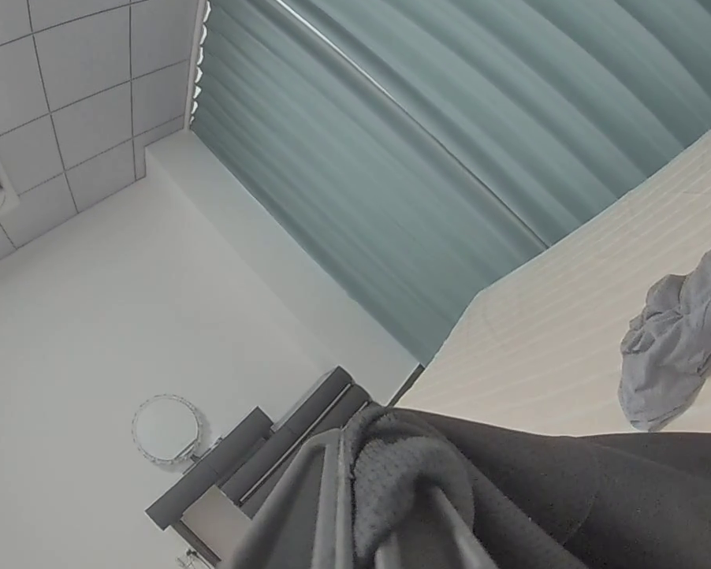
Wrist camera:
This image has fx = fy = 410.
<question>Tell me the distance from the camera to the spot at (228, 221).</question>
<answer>314 centimeters</answer>
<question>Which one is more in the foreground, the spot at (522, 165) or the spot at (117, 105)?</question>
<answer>the spot at (522, 165)</answer>
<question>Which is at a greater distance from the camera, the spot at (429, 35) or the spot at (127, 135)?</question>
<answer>the spot at (127, 135)</answer>
